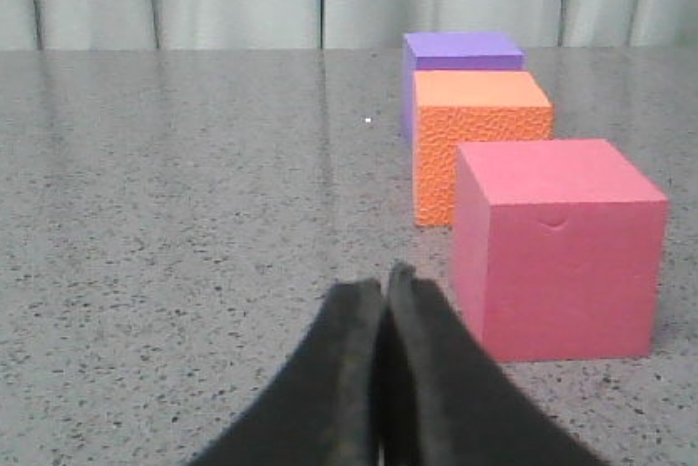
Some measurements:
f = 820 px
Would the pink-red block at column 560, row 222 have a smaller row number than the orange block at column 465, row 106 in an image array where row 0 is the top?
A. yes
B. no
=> B
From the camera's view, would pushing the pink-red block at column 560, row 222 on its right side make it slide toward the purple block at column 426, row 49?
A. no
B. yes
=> B
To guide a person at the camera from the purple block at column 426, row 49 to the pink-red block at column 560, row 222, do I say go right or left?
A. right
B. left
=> A
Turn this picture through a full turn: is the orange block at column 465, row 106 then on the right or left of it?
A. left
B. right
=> B
